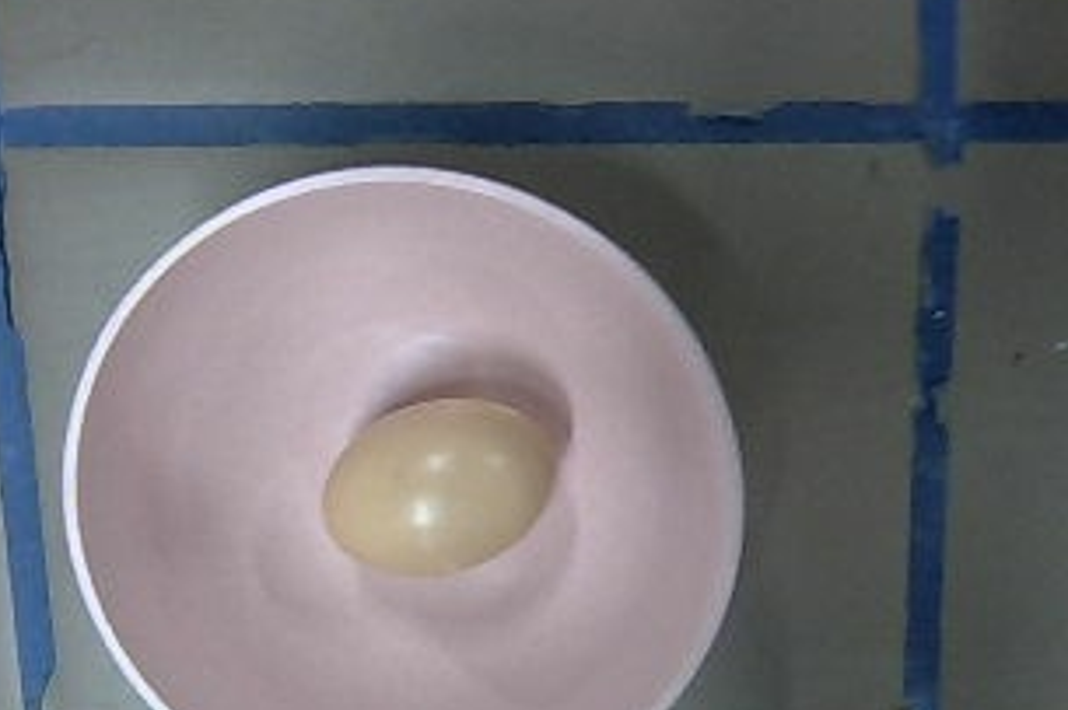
Input: Is it a mistake to try to cover the egg at (x=442, y=484) with a cloth cut exactly to the outline of the pink bowl at (x=341, y=299)?
Output: no
Input: Claim one says the pink bowl at (x=341, y=299) is the smaller object; claim two says the egg at (x=442, y=484) is the smaller object. Which is wrong, claim two or claim one?
Output: claim one
